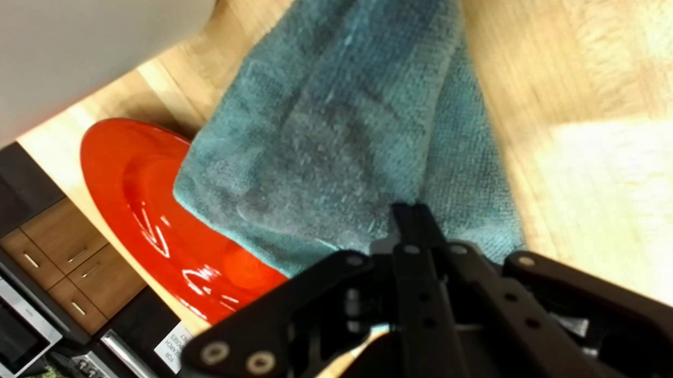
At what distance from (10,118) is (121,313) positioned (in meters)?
2.484

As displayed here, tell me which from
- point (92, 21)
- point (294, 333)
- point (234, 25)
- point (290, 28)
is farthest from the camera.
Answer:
point (234, 25)

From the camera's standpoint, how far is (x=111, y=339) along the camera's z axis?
214.8 cm

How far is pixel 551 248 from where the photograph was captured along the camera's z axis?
7.48 inches

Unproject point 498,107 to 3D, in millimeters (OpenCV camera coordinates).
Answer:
(66, -33, 162)

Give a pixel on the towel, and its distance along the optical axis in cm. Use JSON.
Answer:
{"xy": [340, 133], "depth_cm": 15.6}

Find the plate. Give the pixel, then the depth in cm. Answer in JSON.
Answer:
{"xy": [110, 171], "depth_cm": 33.8}

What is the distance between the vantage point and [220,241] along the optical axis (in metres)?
0.354

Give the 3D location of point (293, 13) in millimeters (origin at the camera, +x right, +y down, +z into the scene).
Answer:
(-17, -68, 156)

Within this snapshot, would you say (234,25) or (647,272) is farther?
(234,25)

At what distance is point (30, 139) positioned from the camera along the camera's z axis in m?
0.440

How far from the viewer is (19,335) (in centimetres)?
211.5

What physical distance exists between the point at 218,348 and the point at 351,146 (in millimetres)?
93

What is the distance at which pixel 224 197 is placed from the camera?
18.5 centimetres

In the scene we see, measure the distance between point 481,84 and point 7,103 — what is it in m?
0.163

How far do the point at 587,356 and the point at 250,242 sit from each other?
0.155 metres

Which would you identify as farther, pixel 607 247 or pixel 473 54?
pixel 607 247

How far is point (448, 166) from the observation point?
0.547ft

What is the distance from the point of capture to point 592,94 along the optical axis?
14.2 centimetres
